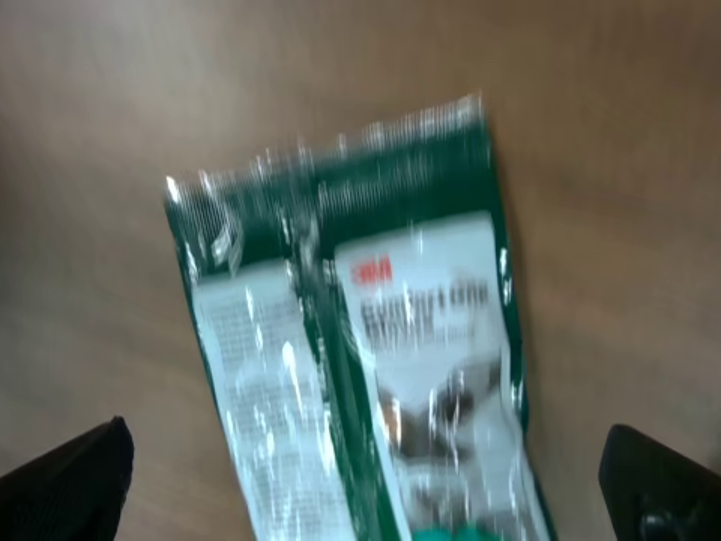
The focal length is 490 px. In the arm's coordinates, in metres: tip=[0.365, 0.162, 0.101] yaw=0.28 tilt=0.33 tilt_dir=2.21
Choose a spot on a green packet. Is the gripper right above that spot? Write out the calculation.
Green packet: pixel (346, 253)
Spot straight below the gripper: (395, 334)
Error right in the picture ≈ -0.019 m
Error up in the picture ≈ 0.029 m
Picture right, in the arm's axes = (cos(yaw), sin(yaw)) = (cos(0.28), sin(0.28)) = (0.961, 0.276)
Picture up, in the arm's axes = (-sin(yaw), cos(yaw)) = (-0.276, 0.961)
Move = error right × picture right + error up × picture up = -0.019 × (0.961, 0.276) + 0.029 × (-0.276, 0.961) = (-0.026, 0.023) m
Target = tip + move = (0.365, 0.162) + (-0.026, 0.023) = (0.339, 0.185) m
Distance to move = √((-0.026)² + 0.023²) = 0.035 m
Lined up (within 0.02 m)? 0.035 ≥ 0.02, so no
